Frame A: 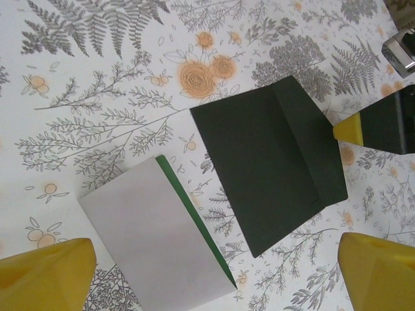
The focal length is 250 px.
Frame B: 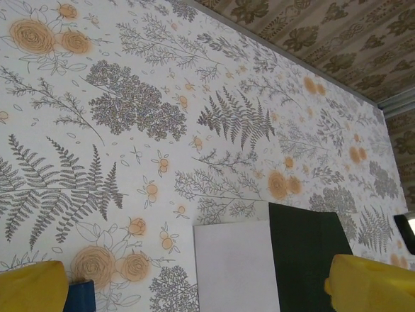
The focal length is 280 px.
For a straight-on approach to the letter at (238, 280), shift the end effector 5.0 cm right and 16.9 cm down.
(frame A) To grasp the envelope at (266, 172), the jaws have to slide right.
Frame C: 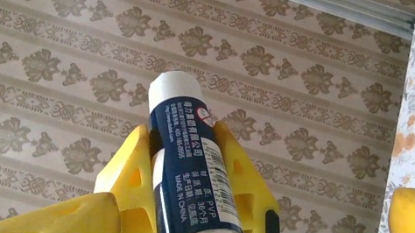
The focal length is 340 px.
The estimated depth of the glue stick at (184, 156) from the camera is 11.1 cm.
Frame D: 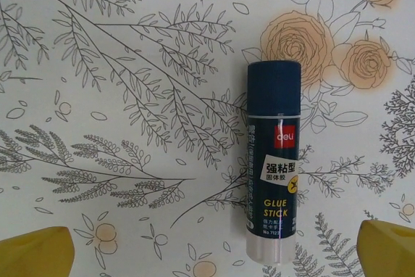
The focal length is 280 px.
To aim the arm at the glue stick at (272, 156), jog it 2.8 cm right and 0.7 cm up.
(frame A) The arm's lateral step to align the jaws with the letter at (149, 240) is 5.1 cm left.
